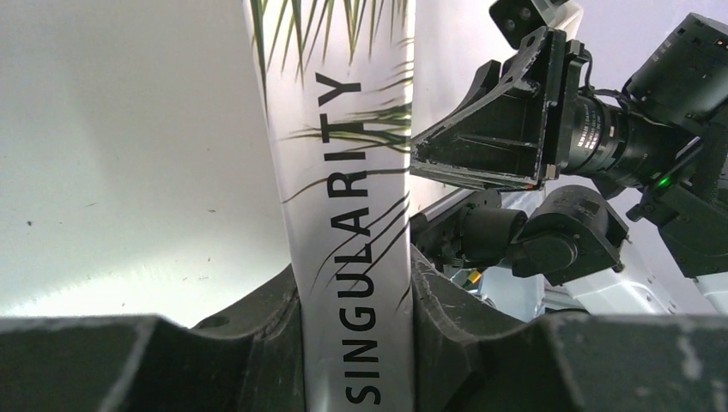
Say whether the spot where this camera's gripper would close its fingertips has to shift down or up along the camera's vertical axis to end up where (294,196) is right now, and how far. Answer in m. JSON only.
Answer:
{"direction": "up", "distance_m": 0.020}

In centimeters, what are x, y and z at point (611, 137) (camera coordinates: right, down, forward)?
(16.5, -4.7, 24.6)

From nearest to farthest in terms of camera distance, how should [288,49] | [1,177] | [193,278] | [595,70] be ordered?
[288,49], [1,177], [193,278], [595,70]

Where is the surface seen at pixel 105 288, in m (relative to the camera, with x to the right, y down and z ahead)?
(-0.123, 0.038, 0.172)

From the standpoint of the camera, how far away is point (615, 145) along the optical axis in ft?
0.813

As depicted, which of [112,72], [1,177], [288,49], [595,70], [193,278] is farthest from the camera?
[595,70]

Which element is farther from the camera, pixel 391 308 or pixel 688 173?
pixel 688 173

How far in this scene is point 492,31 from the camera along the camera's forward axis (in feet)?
1.510

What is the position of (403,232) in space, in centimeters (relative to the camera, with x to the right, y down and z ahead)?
(0.9, 0.6, 8.9)

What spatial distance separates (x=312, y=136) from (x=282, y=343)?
4.4 centimetres

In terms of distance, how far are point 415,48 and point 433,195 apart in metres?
0.146

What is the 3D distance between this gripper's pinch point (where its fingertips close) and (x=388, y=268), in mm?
58

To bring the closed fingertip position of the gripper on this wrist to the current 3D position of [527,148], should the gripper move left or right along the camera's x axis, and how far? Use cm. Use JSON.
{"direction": "right", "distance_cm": 10.1}

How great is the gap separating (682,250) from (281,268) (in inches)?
10.78

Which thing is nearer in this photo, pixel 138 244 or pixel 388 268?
pixel 388 268

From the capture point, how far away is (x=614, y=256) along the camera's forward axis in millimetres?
299

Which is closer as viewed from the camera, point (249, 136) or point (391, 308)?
point (391, 308)

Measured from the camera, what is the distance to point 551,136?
22.9 centimetres

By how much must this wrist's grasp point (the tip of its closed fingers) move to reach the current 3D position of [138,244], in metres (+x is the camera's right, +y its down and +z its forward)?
(-0.111, 0.001, 0.032)

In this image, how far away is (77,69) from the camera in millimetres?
158

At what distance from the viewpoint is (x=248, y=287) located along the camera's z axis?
230 mm

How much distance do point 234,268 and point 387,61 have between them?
181 millimetres

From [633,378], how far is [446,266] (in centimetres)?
37.6

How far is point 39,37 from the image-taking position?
14.9 cm

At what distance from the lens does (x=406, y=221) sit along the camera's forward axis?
8.8cm

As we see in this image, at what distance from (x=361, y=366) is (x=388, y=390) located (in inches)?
0.42

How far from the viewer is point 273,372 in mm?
68
